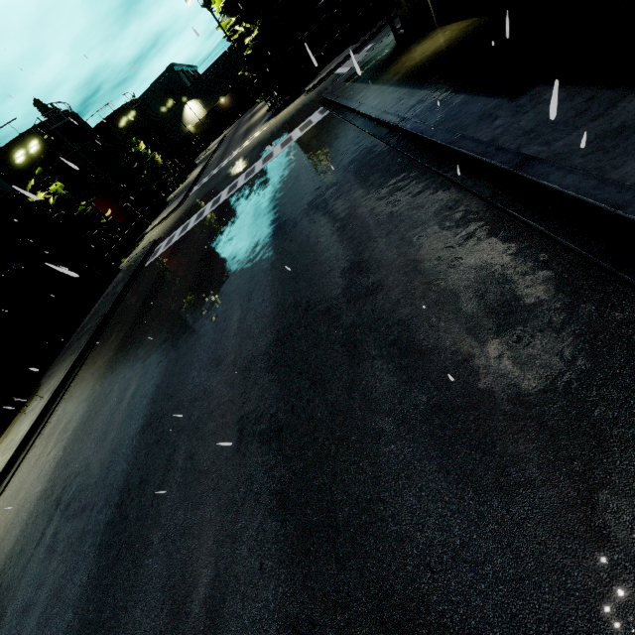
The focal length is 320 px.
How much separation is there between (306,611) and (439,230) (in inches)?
199

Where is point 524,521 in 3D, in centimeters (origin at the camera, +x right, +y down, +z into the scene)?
(154, 152, 236)

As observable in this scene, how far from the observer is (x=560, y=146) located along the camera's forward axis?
4.27 m

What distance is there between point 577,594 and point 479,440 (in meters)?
1.10

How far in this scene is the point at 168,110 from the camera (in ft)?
243

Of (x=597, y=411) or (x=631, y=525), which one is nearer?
(x=631, y=525)

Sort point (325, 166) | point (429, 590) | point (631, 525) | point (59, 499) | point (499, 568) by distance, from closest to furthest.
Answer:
point (631, 525) < point (499, 568) < point (429, 590) < point (59, 499) < point (325, 166)

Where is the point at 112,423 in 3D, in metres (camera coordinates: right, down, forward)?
(-5.11, 2.64, 7.93)

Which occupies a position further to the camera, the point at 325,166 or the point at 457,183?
the point at 325,166

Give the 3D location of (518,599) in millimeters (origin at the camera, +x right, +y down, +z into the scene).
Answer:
(1352, 1900, 2137)

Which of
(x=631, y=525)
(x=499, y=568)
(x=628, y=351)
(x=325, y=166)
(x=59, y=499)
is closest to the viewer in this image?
(x=631, y=525)

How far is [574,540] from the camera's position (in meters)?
2.15

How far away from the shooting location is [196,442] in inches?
211

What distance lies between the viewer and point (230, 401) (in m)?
5.53

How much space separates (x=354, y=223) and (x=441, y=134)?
247 centimetres

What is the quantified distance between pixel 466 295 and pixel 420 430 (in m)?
1.80

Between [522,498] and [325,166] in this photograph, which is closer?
[522,498]

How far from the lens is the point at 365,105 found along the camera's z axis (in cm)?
1170

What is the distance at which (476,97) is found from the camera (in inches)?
264

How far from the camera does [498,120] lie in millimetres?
5605

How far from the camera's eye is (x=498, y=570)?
7.48ft

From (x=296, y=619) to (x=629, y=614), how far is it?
2.44m

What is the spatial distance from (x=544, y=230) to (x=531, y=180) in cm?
86
